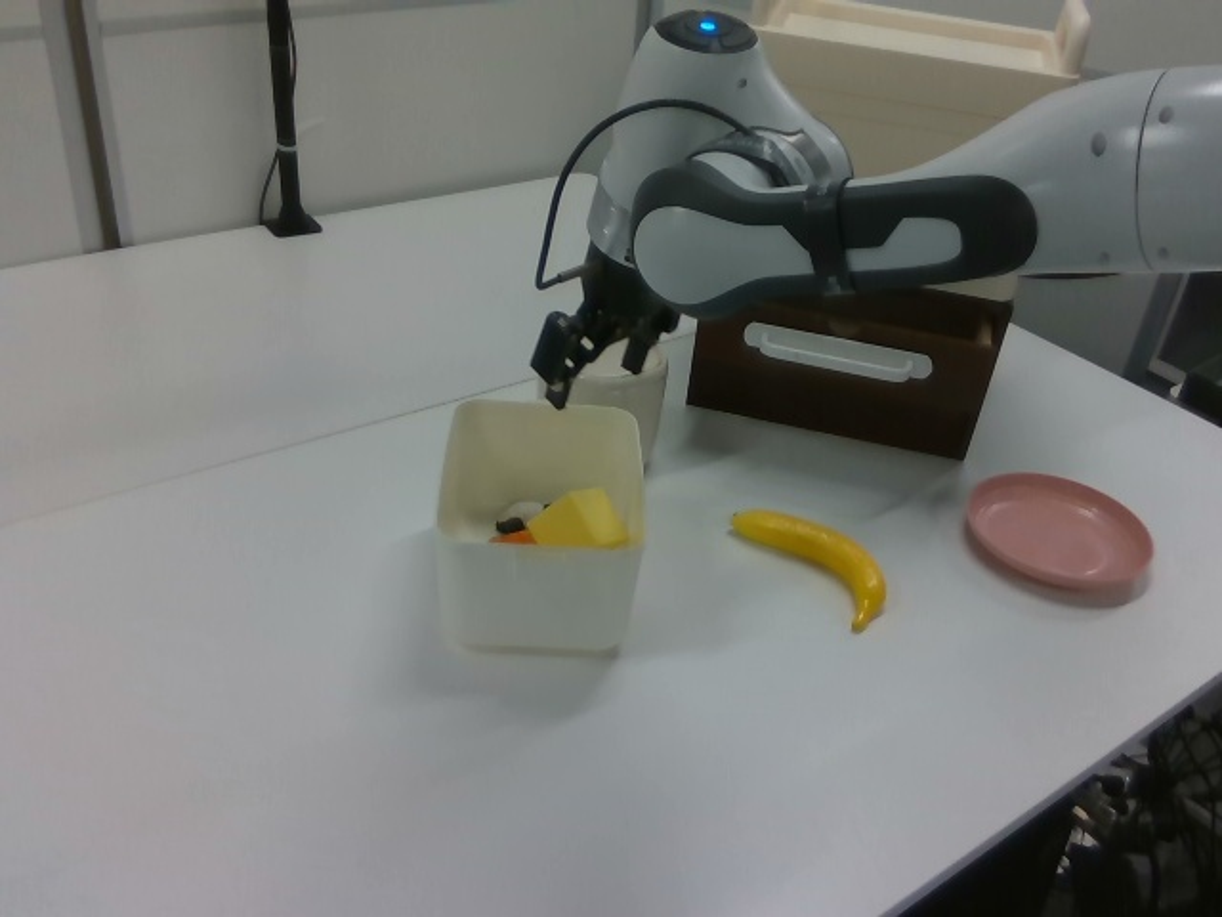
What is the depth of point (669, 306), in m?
1.009
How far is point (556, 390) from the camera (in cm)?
98.3
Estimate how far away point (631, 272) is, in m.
0.893
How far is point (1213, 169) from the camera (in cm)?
58.2
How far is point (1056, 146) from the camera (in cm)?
62.2
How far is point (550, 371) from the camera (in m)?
0.946
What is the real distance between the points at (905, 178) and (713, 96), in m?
0.174
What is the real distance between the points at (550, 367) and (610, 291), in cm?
8.2
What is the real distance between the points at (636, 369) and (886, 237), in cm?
41.6
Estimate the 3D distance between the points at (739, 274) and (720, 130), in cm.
13.3
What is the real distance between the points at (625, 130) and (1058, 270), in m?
0.313
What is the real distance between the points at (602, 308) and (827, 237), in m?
0.281
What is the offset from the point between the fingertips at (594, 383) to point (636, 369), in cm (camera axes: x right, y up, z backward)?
3.8, 1.3, -1.8
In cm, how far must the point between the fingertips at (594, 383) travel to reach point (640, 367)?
4.6
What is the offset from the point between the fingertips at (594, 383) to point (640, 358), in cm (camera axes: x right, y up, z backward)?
4.1, 2.3, -0.7
